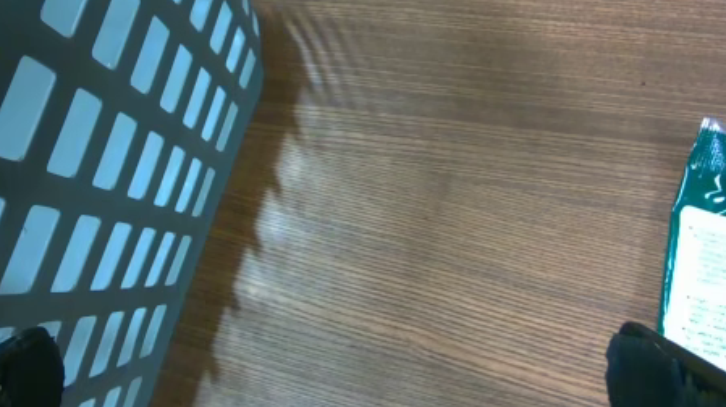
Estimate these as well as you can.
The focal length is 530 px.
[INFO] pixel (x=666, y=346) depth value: 82 mm
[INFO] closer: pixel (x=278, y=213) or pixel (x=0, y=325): pixel (x=0, y=325)
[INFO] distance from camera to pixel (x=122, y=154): 184 mm
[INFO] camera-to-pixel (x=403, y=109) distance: 314 mm
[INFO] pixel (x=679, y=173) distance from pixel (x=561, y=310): 96 mm
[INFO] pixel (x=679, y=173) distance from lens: 283 mm
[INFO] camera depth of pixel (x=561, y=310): 281 mm
